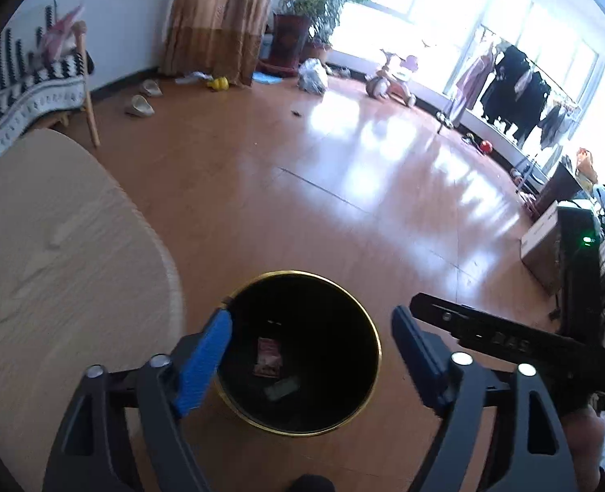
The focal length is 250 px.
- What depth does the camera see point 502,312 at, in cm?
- Estimated at 79.6 centimetres.
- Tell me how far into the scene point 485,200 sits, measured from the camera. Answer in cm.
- I'd say 136.6 centimetres.
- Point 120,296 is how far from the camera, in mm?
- Depth: 127 millimetres.
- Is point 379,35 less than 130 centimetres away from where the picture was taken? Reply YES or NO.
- NO
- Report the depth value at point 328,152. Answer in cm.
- 111.7 centimetres, roughly.
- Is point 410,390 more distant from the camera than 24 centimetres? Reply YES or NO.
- YES
